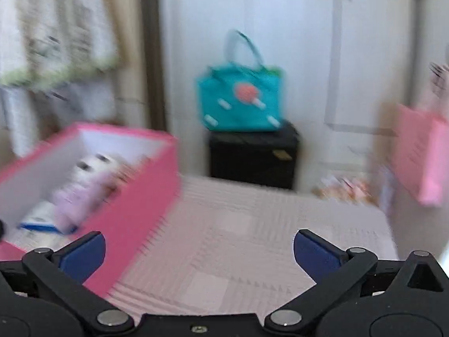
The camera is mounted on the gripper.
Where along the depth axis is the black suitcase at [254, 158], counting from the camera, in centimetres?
Roughly 105.3 centimetres.
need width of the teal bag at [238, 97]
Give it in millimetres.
Roughly 294 millimetres.
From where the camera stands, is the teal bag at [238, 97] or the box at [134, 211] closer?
The box.
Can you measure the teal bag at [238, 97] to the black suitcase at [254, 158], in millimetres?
Roughly 226 millimetres.
